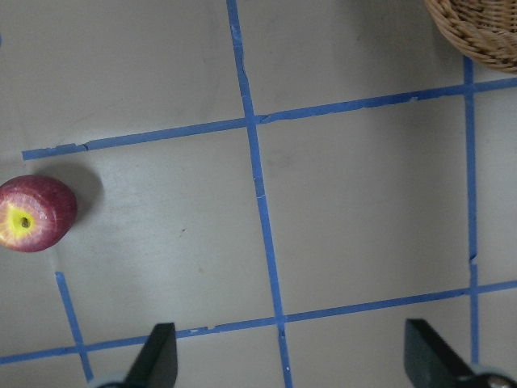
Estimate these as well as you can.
With respect to the fingers, the red apple is located on the left.
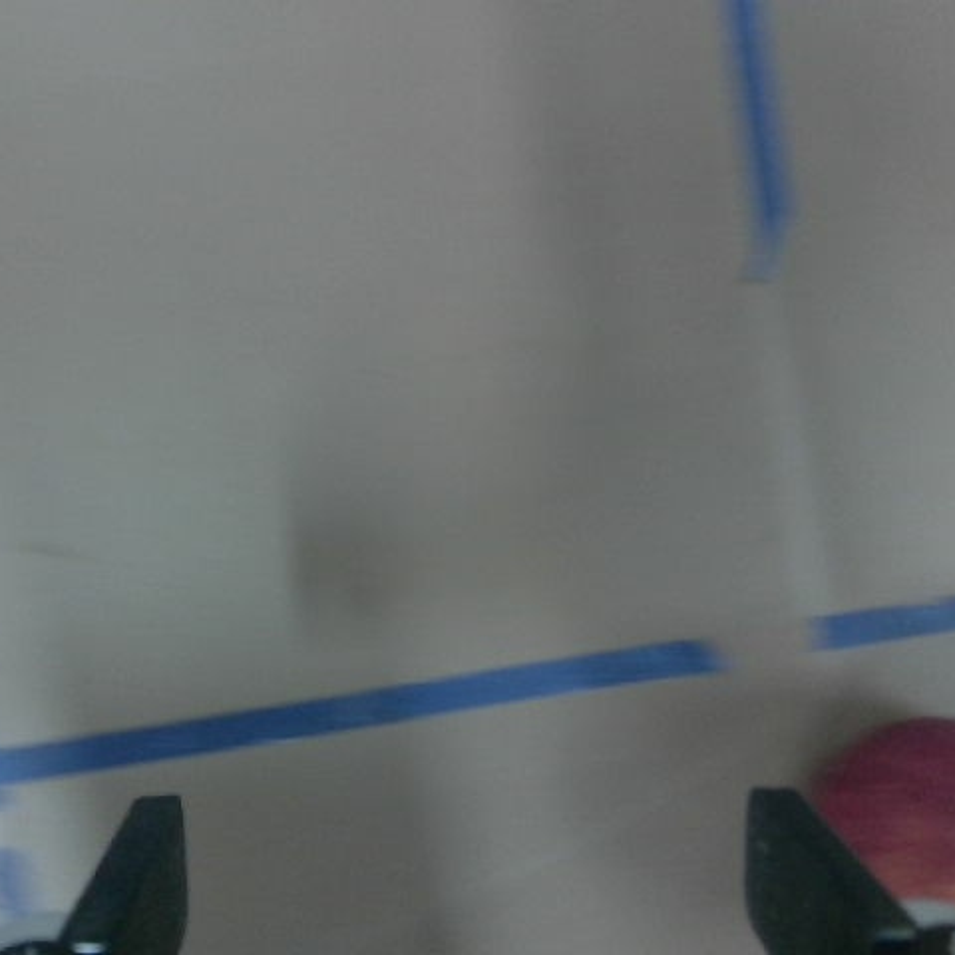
With respect to the fingers, the red apple is located on the right.
